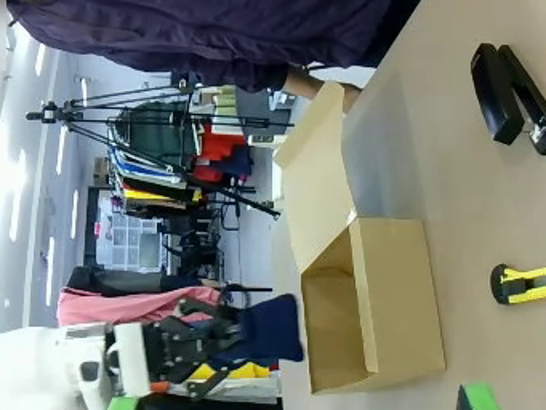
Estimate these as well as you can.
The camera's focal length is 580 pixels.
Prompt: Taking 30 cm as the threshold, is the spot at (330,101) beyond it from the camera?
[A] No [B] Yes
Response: [B] Yes

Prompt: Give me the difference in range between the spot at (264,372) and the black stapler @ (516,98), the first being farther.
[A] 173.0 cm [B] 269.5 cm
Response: [A] 173.0 cm

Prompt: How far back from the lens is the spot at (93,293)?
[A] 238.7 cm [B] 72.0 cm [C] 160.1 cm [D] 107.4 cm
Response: [A] 238.7 cm

